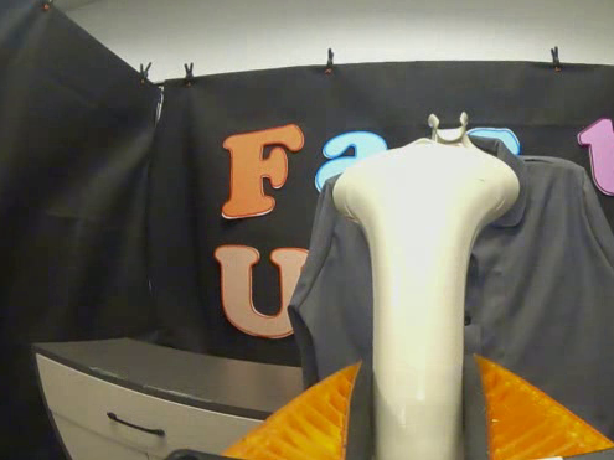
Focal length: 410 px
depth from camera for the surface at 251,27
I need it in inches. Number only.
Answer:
88.4
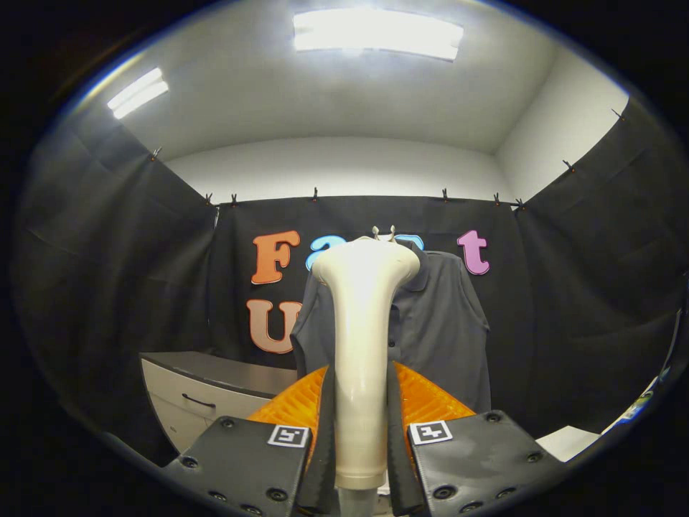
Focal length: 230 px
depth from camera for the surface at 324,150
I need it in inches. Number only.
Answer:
97.3
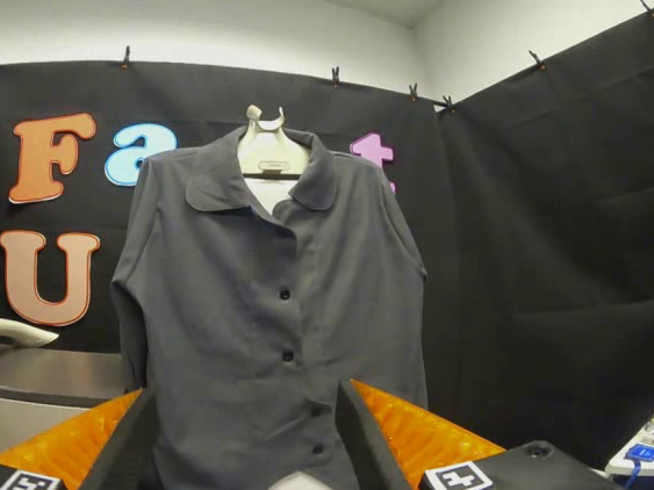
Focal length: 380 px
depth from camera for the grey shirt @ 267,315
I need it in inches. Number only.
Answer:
20.1
